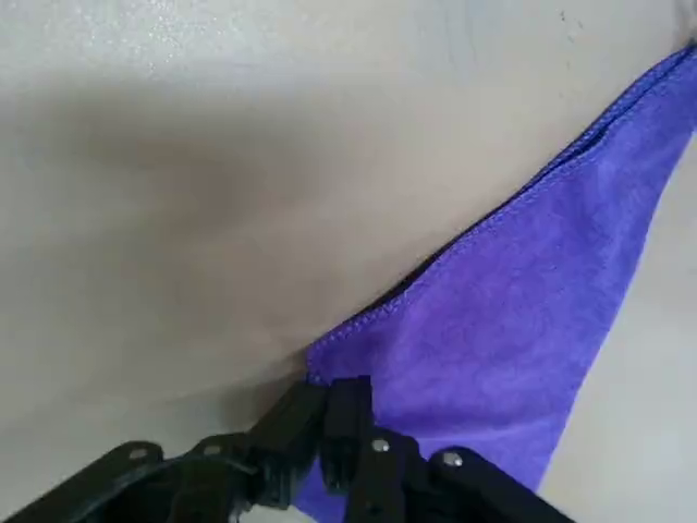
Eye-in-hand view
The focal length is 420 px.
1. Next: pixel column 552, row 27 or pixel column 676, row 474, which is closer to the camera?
Pixel column 552, row 27
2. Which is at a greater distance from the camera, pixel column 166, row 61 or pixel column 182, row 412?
Pixel column 182, row 412
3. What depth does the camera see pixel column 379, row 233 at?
16.9 cm
